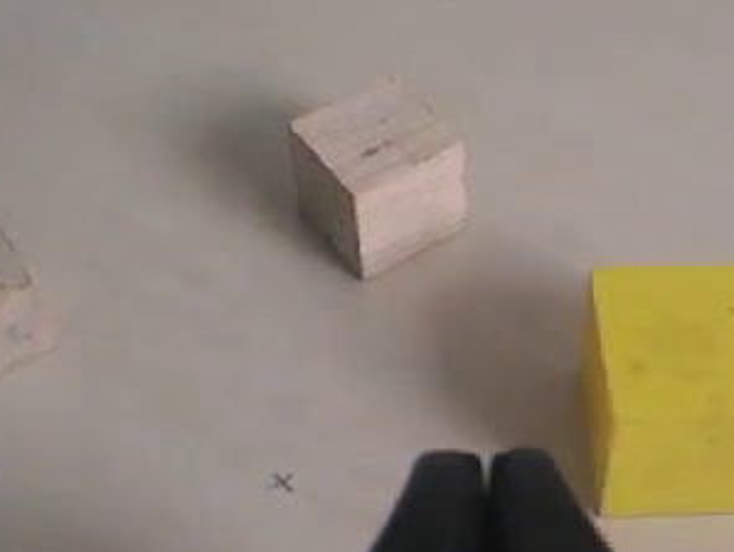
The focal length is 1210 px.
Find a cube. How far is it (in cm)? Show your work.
Position in the image: (698, 397)
Edges: (694, 268), (699, 512)
Span in the image = √((699 - 694)² + (512 - 268)²) = 244 px
Physical span ≈ 8.0 cm
Depth = focal length · physical span / span in the image = 1210 · 8.0 / 244 = 39.7 cm
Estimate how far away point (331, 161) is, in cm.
45.1
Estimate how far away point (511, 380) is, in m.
0.45
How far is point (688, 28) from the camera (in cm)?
58.5
